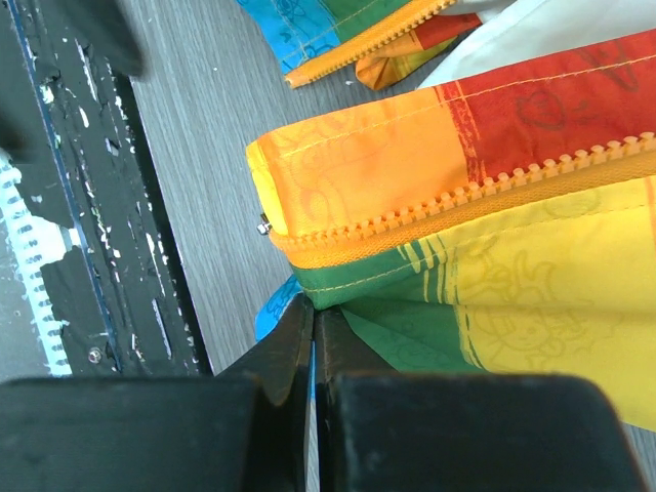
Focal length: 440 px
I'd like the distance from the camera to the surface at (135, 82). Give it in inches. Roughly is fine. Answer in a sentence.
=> In this image, the depth of the surface at (135, 82) is roughly 10 in.
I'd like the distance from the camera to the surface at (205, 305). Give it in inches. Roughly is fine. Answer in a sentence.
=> In this image, the depth of the surface at (205, 305) is roughly 10 in.
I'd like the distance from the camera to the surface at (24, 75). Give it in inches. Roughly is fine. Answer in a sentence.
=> In this image, the depth of the surface at (24, 75) is roughly 11 in.
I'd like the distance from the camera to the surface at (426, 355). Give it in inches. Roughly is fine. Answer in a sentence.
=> In this image, the depth of the surface at (426, 355) is roughly 5 in.
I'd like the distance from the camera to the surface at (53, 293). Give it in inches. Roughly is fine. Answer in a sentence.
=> In this image, the depth of the surface at (53, 293) is roughly 12 in.
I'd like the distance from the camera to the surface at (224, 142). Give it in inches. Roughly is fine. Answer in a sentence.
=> In this image, the depth of the surface at (224, 142) is roughly 10 in.
